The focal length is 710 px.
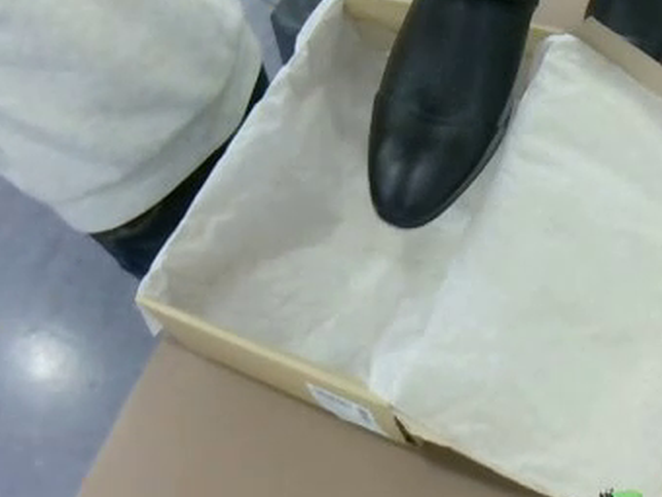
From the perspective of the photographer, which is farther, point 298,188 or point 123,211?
point 123,211

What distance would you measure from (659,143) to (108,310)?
1.651 meters

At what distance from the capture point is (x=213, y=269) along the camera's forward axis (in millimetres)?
576

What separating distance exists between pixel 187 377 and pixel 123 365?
1.273 m

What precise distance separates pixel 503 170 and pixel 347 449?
245mm

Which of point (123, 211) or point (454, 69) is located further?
point (123, 211)

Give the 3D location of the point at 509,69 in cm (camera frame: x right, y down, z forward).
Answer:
(10.8, -11.2, 41.8)

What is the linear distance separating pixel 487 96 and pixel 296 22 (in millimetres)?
1171

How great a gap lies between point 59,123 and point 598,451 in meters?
0.594

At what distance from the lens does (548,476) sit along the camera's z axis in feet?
1.386

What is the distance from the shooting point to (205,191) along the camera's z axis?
54.1 cm

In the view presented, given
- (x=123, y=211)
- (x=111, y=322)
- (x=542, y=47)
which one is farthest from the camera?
(x=111, y=322)

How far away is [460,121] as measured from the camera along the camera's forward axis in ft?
1.361

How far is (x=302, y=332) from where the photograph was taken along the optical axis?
59.7cm

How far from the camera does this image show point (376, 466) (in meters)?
0.527

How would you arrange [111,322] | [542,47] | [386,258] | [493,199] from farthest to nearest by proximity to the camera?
1. [111,322]
2. [386,258]
3. [542,47]
4. [493,199]

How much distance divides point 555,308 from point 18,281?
6.388 feet

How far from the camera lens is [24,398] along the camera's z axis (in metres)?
1.839

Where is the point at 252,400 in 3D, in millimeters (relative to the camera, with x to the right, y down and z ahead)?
(-67, 126, 581)

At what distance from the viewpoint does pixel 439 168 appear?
43.2 centimetres

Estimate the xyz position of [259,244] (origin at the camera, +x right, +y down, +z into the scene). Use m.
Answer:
(-0.062, -0.004, 0.609)

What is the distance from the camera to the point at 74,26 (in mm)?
633

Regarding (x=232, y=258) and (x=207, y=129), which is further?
(x=207, y=129)
